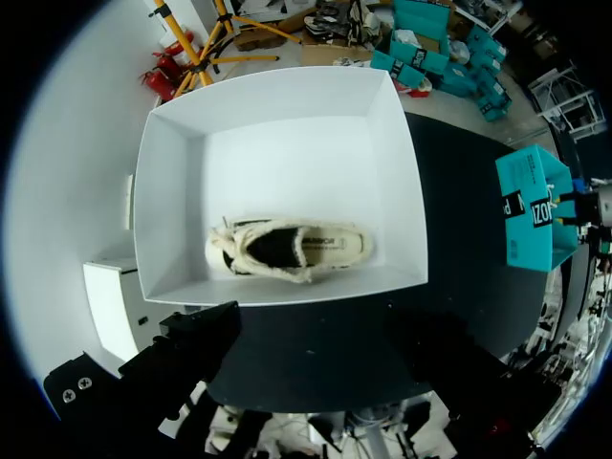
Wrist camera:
From this photo, how wide is the shoe located at (288,249)?
Answer:
75 millimetres.
What's the distance to the shoe located at (288,249) from the camera position?
Answer:
279 millimetres.
